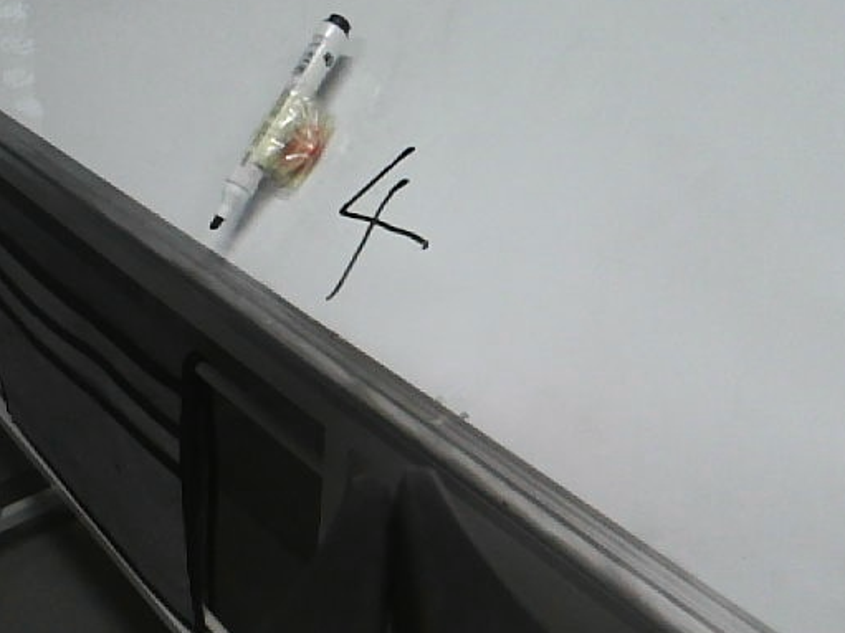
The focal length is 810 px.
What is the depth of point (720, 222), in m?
0.310
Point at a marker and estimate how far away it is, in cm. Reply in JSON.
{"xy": [321, 55], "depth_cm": 42.8}
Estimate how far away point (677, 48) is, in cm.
34.8
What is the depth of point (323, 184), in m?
0.417
